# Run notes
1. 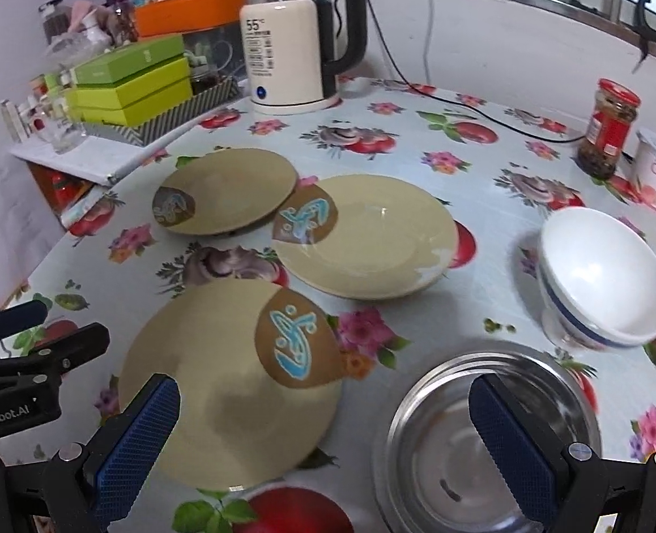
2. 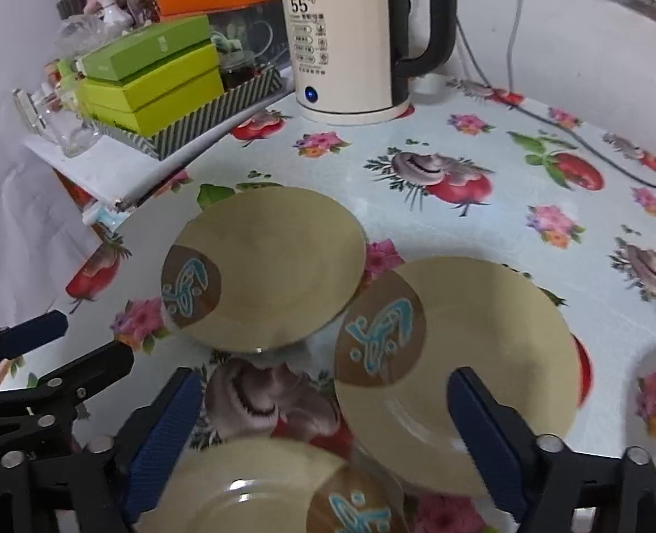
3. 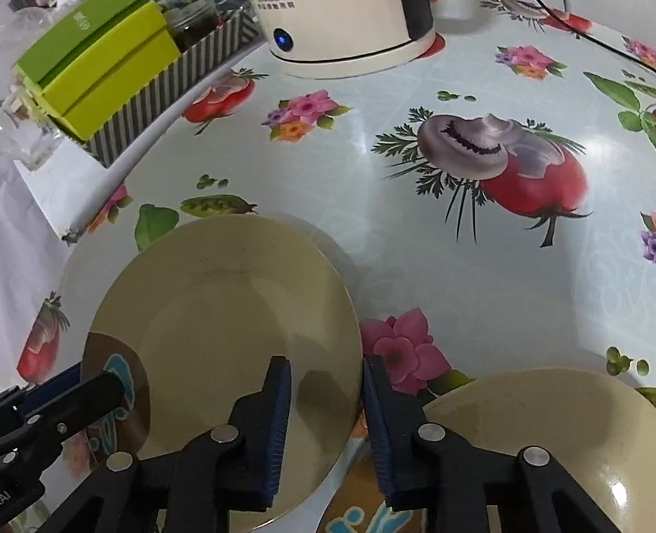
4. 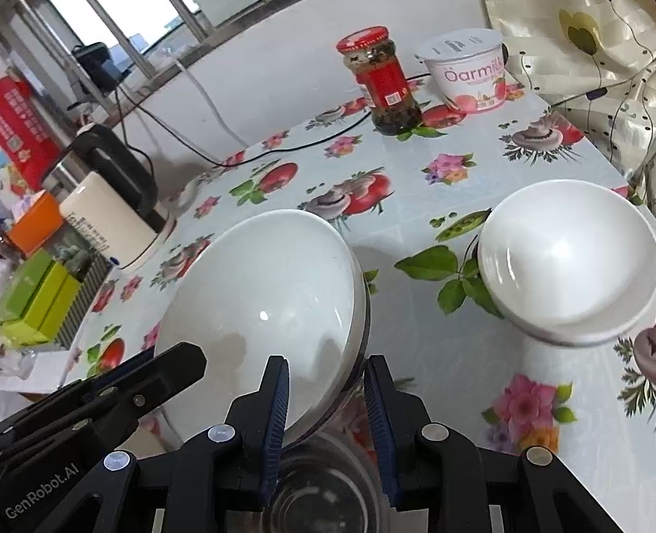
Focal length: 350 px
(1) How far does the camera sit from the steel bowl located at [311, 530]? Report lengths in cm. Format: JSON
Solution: {"value_cm": 17.6}
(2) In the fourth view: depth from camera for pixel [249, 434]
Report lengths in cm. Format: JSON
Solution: {"value_cm": 7.9}
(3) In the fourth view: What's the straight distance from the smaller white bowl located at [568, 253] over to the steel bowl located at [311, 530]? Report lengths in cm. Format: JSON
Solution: {"value_cm": 24.6}
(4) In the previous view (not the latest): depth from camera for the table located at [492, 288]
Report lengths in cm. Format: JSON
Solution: {"value_cm": 13.6}
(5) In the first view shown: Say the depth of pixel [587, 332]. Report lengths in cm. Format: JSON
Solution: {"value_cm": 15.5}
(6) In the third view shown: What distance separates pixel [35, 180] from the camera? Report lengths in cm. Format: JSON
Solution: {"value_cm": 35.8}
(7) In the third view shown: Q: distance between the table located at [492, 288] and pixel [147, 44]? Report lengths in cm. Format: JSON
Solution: {"value_cm": 37.3}
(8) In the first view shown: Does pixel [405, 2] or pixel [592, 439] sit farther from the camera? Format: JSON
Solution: {"value": "pixel [405, 2]"}
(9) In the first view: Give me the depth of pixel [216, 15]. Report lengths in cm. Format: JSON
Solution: {"value_cm": 49.5}
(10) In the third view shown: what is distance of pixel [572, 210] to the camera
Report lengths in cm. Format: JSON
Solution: {"value_cm": 14.1}
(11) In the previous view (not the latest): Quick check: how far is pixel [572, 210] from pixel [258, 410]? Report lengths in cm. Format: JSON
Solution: {"value_cm": 16.5}
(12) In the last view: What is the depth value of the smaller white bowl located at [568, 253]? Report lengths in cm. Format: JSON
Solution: {"value_cm": 19.1}
